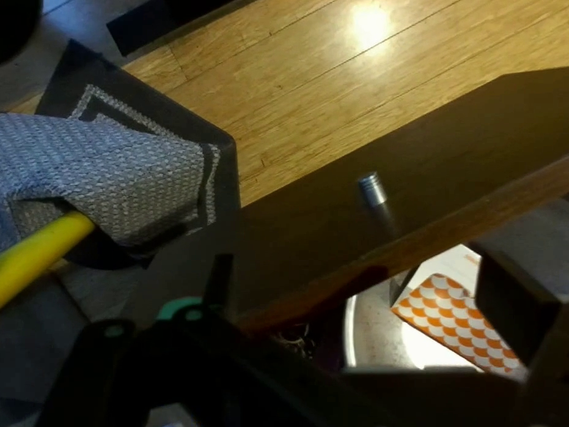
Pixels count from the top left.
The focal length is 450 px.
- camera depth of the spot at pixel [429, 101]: 1.182 m
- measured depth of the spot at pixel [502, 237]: 0.323 m
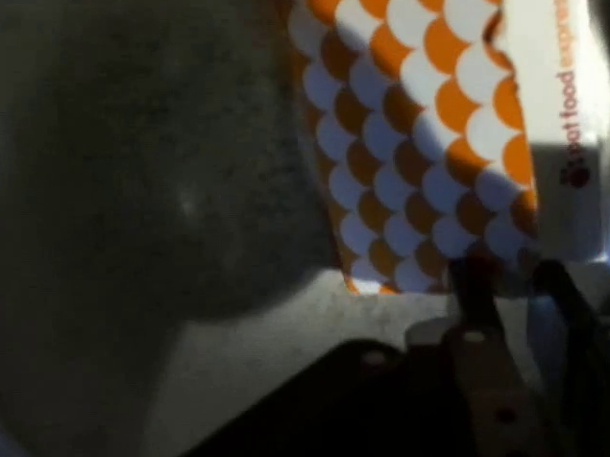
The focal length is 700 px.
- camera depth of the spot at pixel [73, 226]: 0.159 m
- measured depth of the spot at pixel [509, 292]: 0.139 m
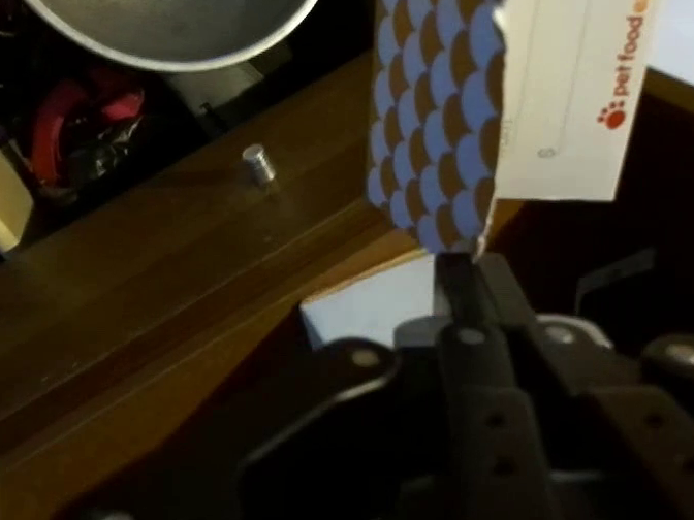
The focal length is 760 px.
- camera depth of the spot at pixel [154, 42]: 0.434 m
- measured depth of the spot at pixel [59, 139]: 0.502 m
